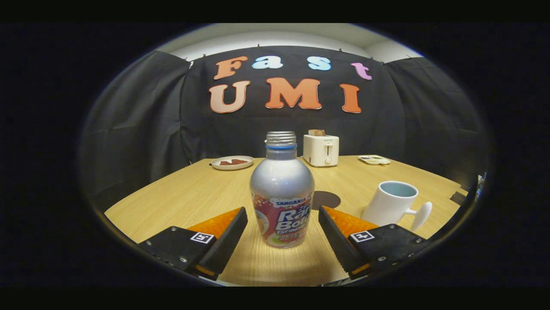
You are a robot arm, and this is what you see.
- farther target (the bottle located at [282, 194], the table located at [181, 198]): the table
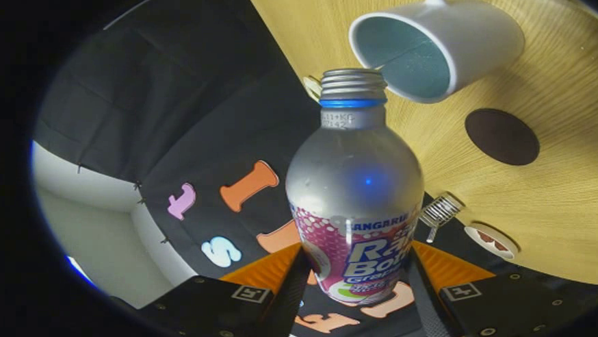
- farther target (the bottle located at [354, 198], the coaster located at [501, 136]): the coaster
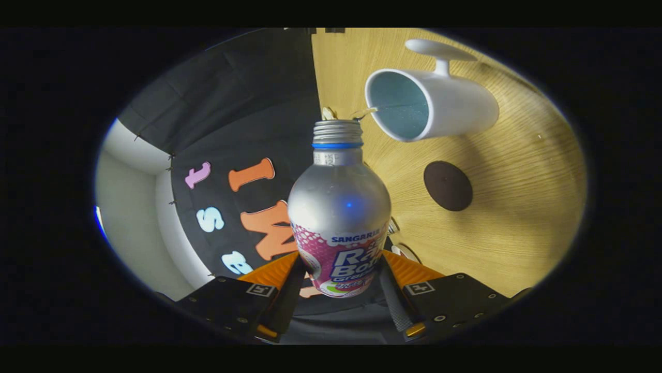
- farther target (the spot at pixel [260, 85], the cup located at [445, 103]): the spot at pixel [260, 85]
